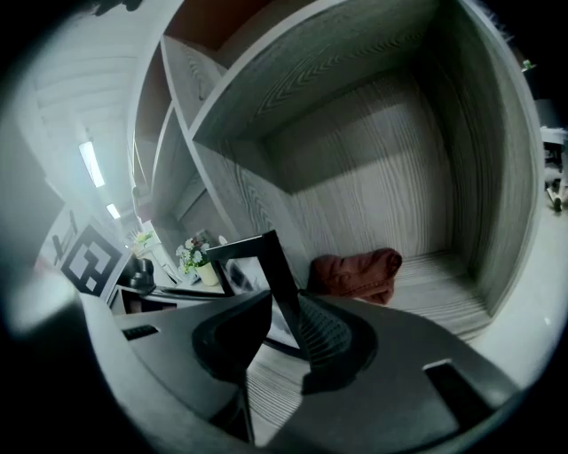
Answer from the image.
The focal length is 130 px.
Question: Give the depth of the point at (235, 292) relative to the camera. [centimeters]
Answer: 14 centimeters

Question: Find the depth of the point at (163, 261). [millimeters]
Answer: 2124 millimeters

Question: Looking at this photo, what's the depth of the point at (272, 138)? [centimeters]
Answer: 20 centimeters

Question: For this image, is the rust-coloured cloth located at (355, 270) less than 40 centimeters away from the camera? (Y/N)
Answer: Y

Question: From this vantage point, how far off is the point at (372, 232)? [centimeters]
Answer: 19 centimeters

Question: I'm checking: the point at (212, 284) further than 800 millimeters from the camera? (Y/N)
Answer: N

